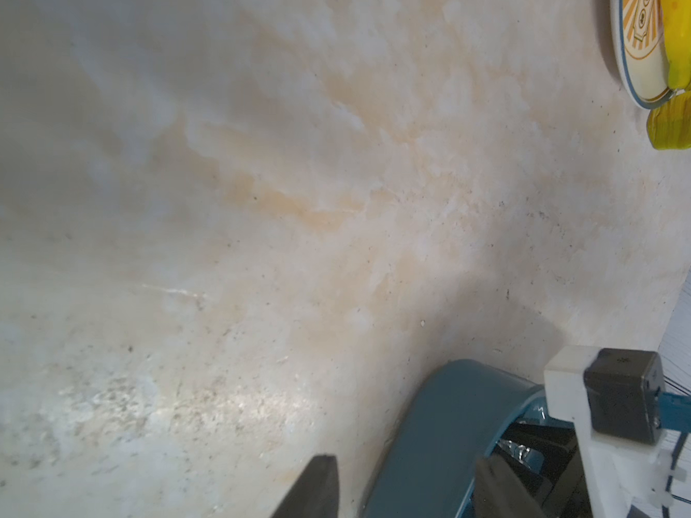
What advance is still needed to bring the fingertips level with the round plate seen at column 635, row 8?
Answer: Still 25.6 centimeters.
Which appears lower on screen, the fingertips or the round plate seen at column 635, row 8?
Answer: In the frame, the fingertips appear lower than the round plate seen at column 635, row 8.
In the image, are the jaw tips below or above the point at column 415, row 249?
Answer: In the image, the jaw tips are below the point at column 415, row 249.
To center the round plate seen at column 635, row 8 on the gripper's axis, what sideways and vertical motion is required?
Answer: Shift 18.4 centimeters to the right and 13.1 centimeters up.
